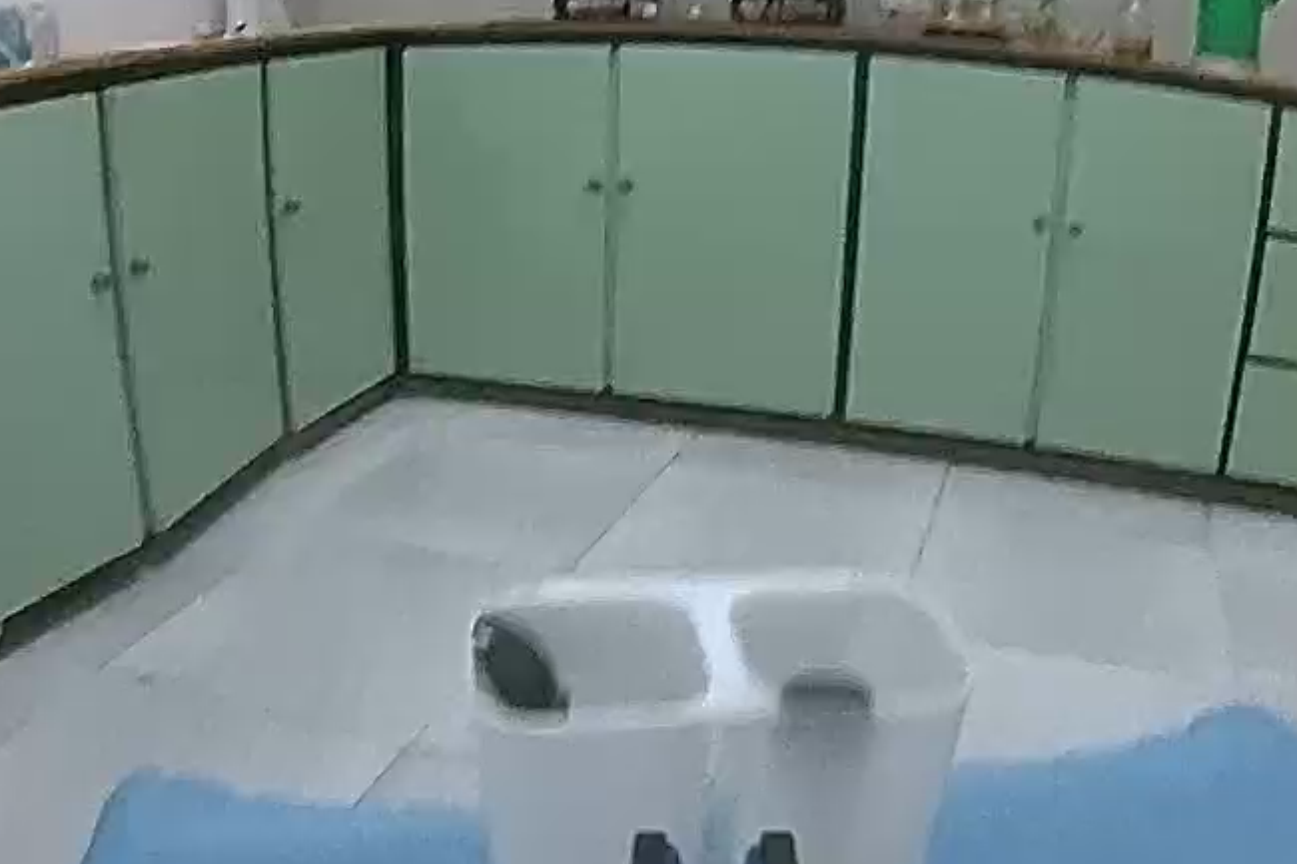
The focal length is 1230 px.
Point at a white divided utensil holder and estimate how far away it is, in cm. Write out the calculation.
Position in the image: (729, 705)
Endpoints: (481, 779), (950, 761)
Span in the image = sqrt((950 - 481)^2 + (779 - 761)^2) = 469 px
Real span: about 13.4 cm
Distance = focal length * real span / span in the image = 1230 * 13.4 / 469 = 35.1 cm
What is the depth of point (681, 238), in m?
2.200
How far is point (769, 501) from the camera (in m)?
2.038
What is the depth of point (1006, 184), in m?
1.984
